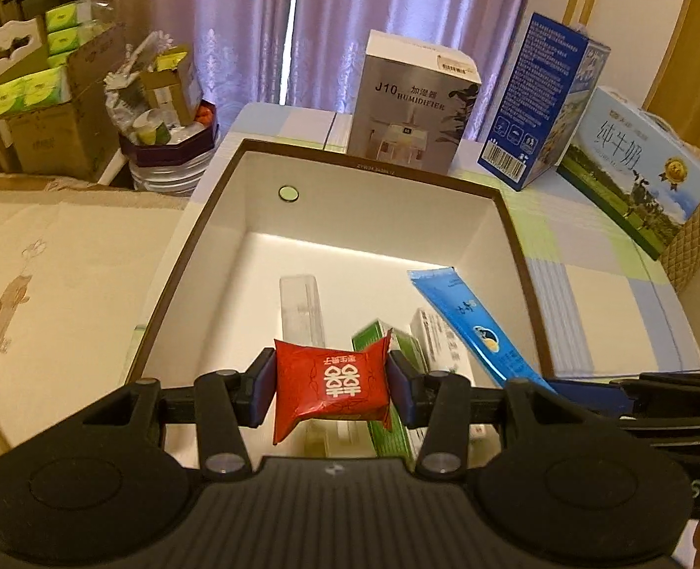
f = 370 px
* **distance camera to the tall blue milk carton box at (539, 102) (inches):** 17.1
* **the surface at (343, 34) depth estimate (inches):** 45.6
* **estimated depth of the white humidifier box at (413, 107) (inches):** 14.8
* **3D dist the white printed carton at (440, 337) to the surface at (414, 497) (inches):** 10.7
